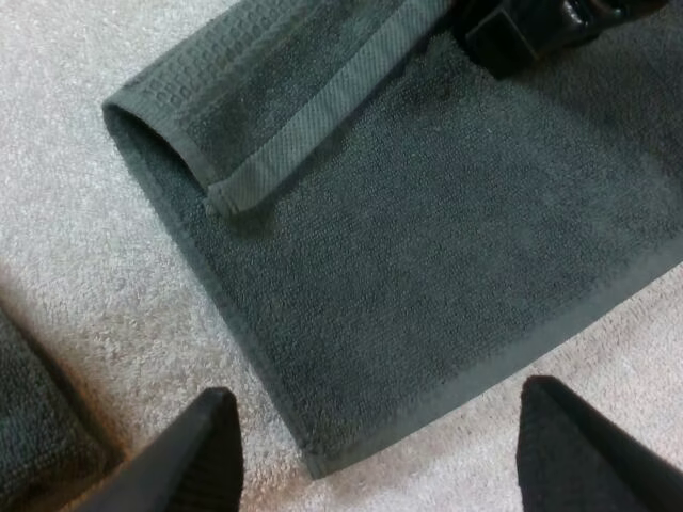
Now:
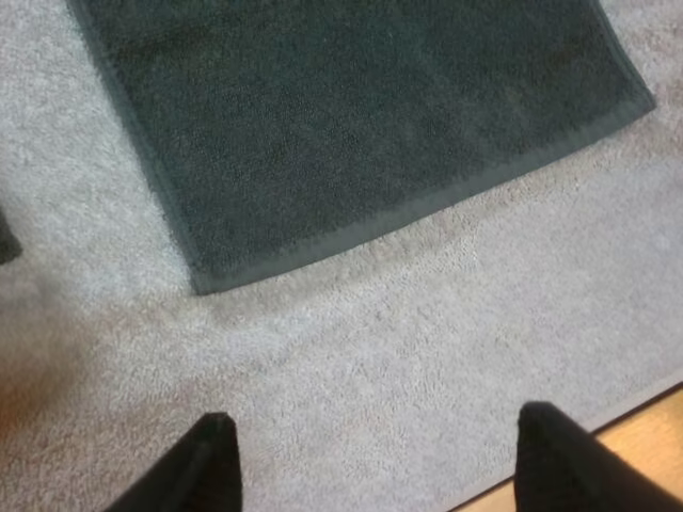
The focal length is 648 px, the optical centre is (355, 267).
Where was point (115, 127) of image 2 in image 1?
[200, 297]
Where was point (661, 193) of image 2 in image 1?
out of view
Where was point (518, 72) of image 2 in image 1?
[653, 137]
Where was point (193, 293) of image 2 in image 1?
[308, 475]
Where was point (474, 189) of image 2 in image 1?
[620, 294]
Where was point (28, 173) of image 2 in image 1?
[118, 366]
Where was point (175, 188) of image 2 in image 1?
[271, 358]
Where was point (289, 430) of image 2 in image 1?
out of view
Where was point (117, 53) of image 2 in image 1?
[192, 221]
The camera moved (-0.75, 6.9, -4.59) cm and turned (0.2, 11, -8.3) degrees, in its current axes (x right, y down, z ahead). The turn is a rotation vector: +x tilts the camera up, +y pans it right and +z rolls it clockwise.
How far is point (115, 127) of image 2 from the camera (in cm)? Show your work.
Match in image 1: (200, 297)
Lens distortion: small
Corrected for the turn = (200, 297) rotated by (-0.2, -11, 8.3) degrees = (58, 268)
Parallax in y = 268 - 127 = 141 px
Pixels from centre = 268 - 267 = 1 px
Depth = (focal length × move down - pixels from centre × move ahead) / parallax = (648 × 6.9 - 1 × (-4.59)) / 141 = (4471.2 - (-4.59)) / 141 = 4475.79 / 141 = 31.7 cm
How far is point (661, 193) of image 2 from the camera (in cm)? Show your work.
Match in image 1: out of view, so can't triangulate
Depth ≈ 38.9 cm
